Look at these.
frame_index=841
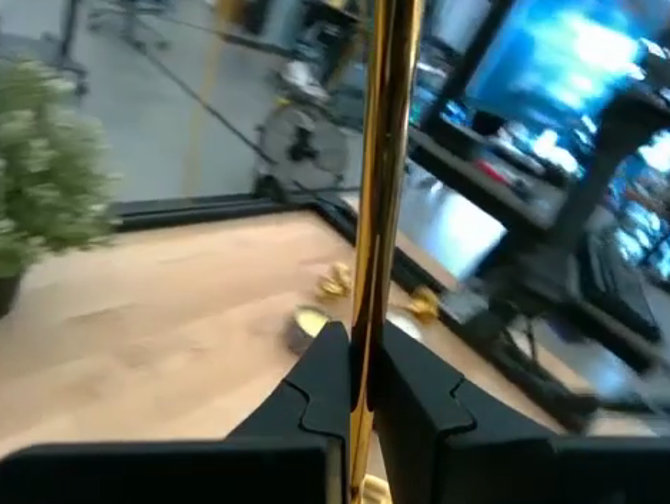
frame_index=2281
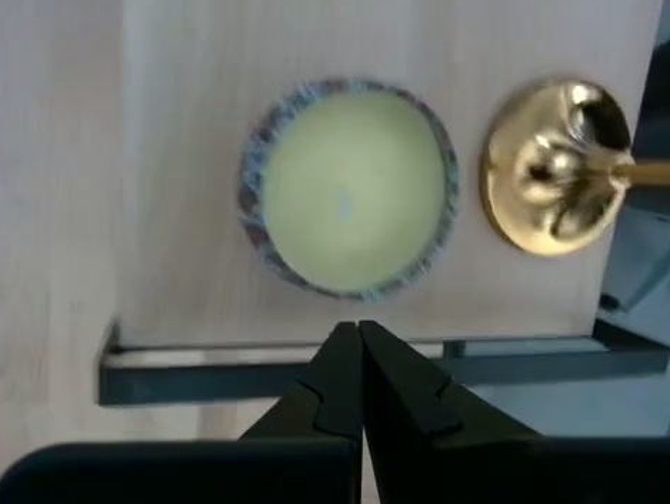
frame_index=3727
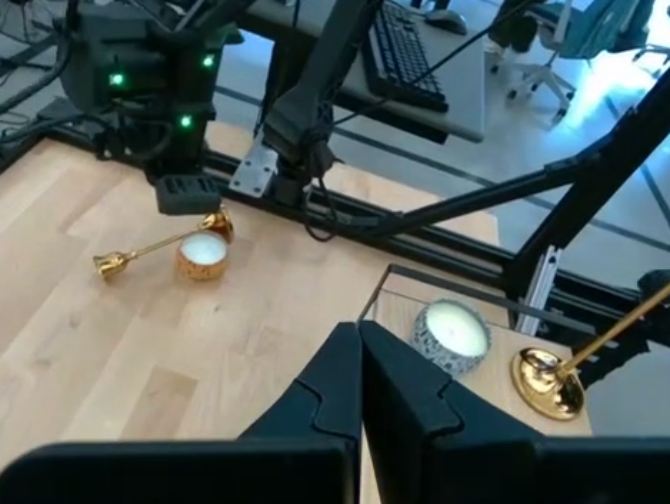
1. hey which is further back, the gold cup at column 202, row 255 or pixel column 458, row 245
pixel column 458, row 245
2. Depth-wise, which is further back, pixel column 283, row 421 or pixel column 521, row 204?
pixel column 521, row 204
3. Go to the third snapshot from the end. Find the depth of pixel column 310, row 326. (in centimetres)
around 53.3 centimetres
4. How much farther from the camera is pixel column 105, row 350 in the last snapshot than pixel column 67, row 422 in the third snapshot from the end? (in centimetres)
12.8 centimetres
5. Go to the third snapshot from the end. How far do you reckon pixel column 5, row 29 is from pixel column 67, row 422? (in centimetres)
around 326.0 centimetres
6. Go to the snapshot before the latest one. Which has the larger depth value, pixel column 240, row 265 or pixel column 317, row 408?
pixel column 240, row 265
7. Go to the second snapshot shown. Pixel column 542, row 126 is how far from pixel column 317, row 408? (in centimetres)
around 14.6 centimetres
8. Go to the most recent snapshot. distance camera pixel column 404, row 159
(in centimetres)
around 250.7 centimetres
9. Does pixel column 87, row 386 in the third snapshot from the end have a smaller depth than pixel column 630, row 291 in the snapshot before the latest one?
yes
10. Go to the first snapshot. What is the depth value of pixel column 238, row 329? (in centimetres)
around 51.9 centimetres
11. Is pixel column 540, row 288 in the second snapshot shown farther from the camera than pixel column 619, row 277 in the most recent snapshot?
no
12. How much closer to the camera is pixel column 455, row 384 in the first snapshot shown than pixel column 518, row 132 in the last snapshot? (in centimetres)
306.7 centimetres
